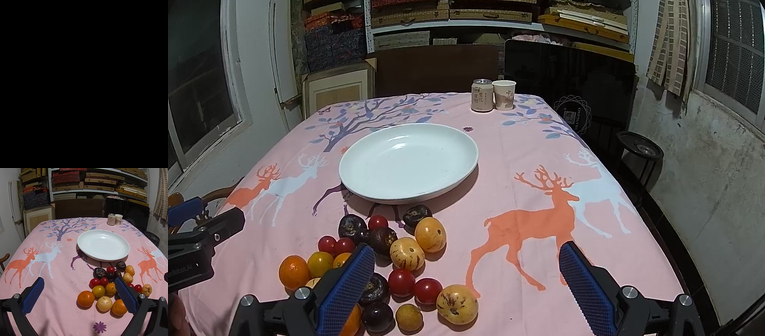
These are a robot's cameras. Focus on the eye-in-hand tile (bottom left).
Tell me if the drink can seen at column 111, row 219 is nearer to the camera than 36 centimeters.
No

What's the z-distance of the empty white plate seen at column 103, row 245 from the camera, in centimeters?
Relative to the camera, the empty white plate seen at column 103, row 245 sits at a depth of 43.1 centimeters.

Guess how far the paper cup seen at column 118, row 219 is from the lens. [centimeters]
From the lens, the paper cup seen at column 118, row 219 is about 64.8 centimeters away.

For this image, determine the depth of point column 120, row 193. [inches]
Measured from the camera, point column 120, row 193 is 47.9 inches away.

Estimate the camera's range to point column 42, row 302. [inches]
Relative to the camera, point column 42, row 302 sits at a depth of 7.9 inches.

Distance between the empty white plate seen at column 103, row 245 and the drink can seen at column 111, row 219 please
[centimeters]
The estimated distance from the drink can seen at column 111, row 219 to the empty white plate seen at column 103, row 245 is 33.0 centimeters.

